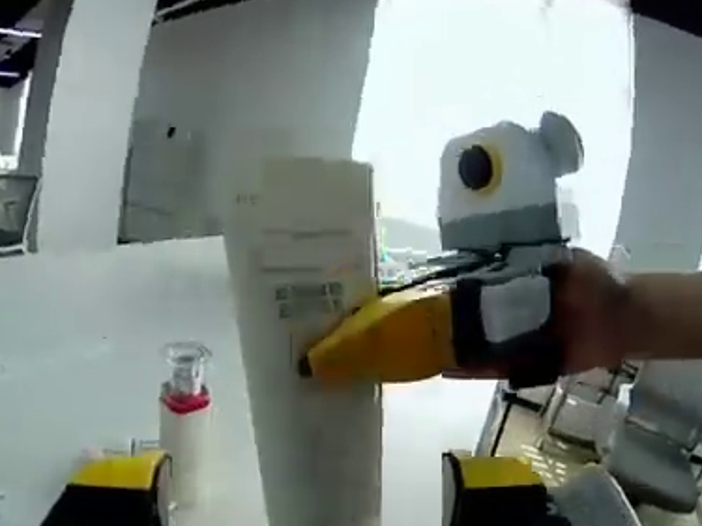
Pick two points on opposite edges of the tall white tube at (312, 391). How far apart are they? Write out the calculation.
Real size: about 4.4 cm
Opposite edges: (250, 394), (381, 389)
Size in the image = sqrt((381 - 250)^2 + (394 - 389)^2) = 131 px
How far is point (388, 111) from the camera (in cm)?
244.5
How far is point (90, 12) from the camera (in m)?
2.162
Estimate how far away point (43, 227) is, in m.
2.468
